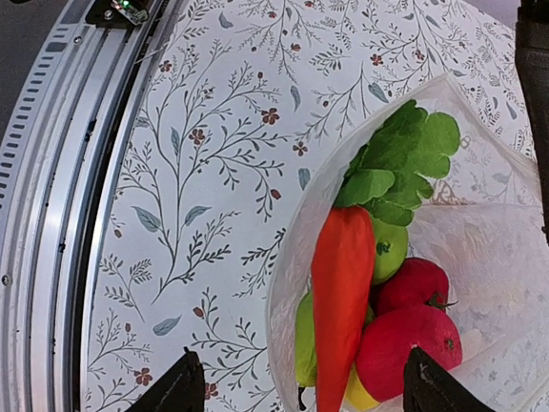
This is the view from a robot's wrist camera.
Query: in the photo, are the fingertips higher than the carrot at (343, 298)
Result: no
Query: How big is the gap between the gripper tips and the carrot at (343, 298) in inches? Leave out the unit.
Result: 4.0
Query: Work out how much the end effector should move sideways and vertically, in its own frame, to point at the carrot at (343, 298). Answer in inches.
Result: right: 1.0, down: 1.9
